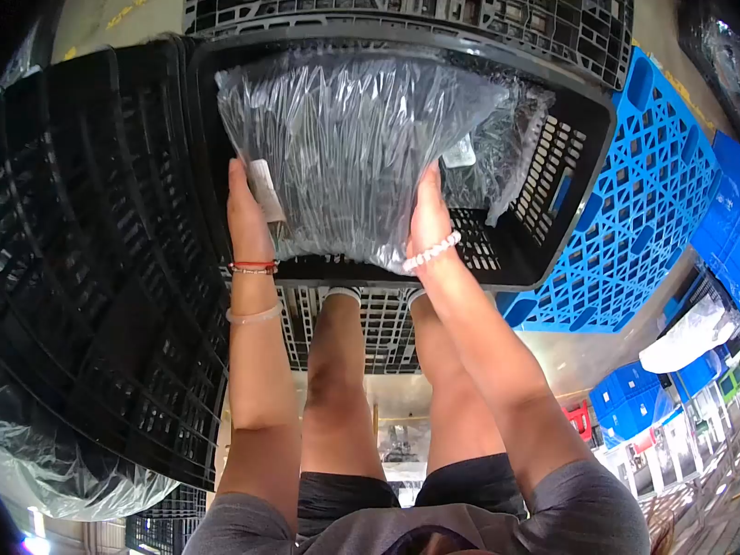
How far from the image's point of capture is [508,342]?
27.6cm

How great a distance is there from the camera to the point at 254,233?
0.876ft

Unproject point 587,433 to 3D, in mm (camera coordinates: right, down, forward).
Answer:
(2472, 1762, 2175)

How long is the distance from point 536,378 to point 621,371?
8.874ft

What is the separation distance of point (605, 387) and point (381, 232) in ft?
9.847

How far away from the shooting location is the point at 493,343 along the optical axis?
27.8cm

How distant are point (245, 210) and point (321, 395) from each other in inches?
11.92

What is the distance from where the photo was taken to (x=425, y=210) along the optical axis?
263mm

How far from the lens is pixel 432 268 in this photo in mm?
276

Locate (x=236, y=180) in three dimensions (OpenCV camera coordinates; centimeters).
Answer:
(-13.6, -9.9, 25.6)

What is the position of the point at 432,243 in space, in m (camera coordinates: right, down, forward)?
(0.058, -0.032, 0.263)

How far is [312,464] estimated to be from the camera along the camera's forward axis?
1.231 feet

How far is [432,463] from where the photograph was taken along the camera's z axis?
1.328 ft

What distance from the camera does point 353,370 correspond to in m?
0.483

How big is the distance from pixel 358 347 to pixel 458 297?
1.022 ft

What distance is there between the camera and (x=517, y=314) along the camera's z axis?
1.015m
